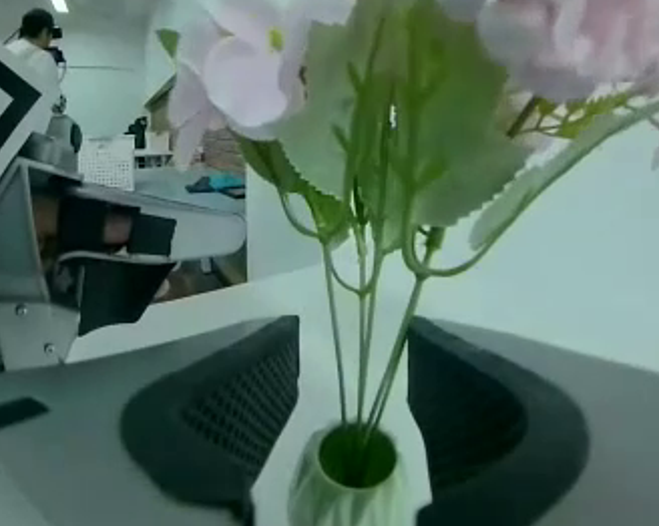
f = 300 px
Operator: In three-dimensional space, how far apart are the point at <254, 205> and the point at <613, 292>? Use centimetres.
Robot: The distance is about 75.6 centimetres.
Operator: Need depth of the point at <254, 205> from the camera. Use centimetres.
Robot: The point at <254, 205> sits about 76.5 centimetres away.
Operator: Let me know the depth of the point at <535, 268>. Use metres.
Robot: That's 0.422 metres.
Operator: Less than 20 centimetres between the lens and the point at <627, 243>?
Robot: no
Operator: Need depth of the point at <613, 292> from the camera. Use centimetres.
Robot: The point at <613, 292> sits about 33.4 centimetres away.
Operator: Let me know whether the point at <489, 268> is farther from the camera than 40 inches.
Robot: no
